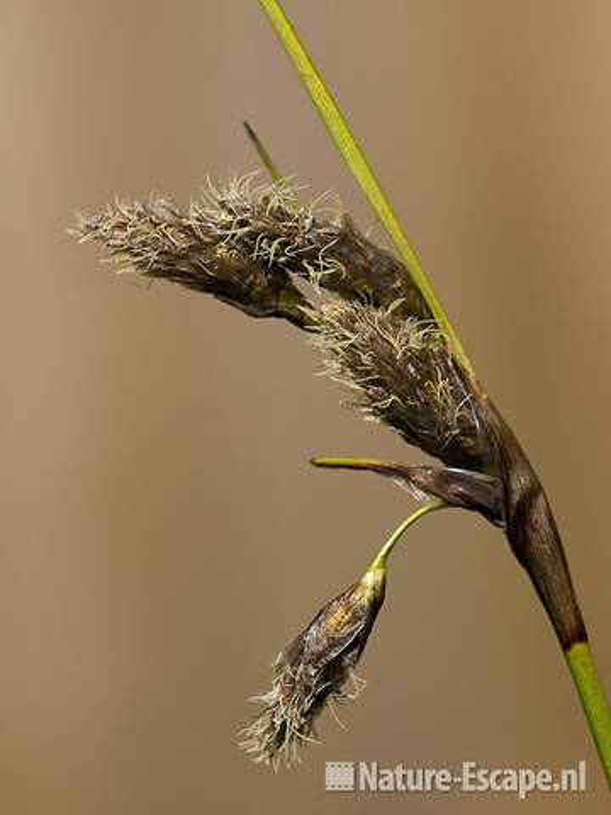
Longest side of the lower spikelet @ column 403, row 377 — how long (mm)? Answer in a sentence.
Taking its longest dimension, the lower spikelet @ column 403, row 377 measures about 12 mm.

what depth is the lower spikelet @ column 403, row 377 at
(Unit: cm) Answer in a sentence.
The z-distance from the camera to the lower spikelet @ column 403, row 377 is 9 cm.

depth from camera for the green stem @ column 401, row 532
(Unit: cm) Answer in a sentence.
From where the picture was taken, the green stem @ column 401, row 532 is about 10 cm away.

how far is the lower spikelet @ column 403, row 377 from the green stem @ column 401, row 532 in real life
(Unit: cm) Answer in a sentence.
Measured in 3D, the distance from the green stem @ column 401, row 532 to the lower spikelet @ column 403, row 377 is 1 cm.

